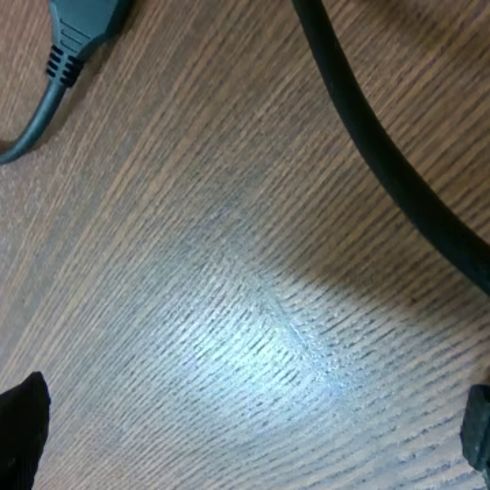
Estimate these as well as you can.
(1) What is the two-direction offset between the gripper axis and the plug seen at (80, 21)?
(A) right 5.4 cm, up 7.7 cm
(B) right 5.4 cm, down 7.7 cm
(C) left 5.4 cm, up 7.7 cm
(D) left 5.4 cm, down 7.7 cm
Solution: (C)
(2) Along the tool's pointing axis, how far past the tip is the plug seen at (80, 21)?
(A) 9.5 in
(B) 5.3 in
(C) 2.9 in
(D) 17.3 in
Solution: (C)
